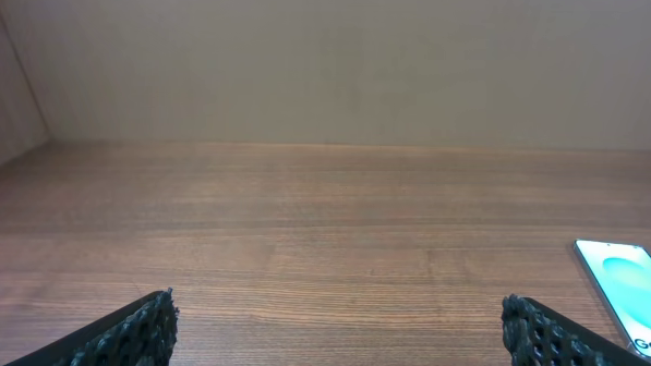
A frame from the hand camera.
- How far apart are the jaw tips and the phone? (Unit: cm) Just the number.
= 35.3
